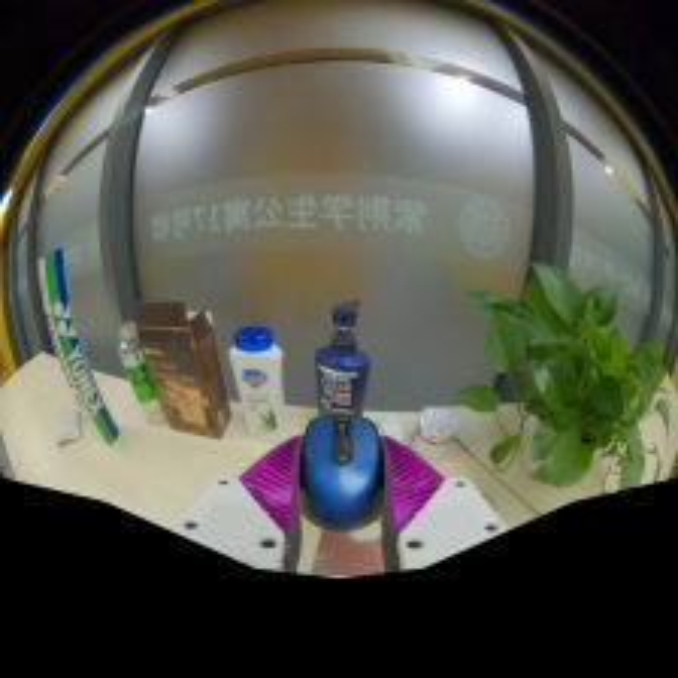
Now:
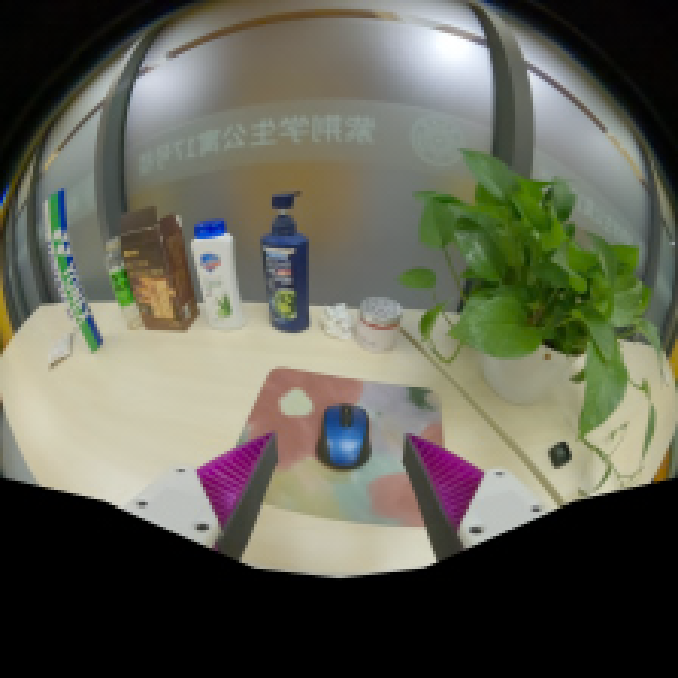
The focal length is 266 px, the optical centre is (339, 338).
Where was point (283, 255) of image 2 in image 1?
[343, 378]
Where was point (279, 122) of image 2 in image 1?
[321, 200]
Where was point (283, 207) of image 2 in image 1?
[345, 325]
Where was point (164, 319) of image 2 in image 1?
[195, 425]
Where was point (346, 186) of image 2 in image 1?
[393, 281]
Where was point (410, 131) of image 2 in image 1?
[459, 219]
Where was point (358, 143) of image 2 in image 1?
[407, 233]
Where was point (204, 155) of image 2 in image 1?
[230, 231]
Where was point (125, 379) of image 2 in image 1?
[158, 491]
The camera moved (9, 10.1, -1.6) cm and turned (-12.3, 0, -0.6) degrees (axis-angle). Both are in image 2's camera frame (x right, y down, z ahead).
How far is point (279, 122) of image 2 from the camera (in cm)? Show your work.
Same point in image 1: (321, 200)
Lens distortion: too large to triangulate
Estimated depth ≈ 39.0 cm
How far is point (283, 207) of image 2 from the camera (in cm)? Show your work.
Same point in image 1: (345, 325)
Lens distortion: too large to triangulate
Estimated depth ≈ 34.8 cm
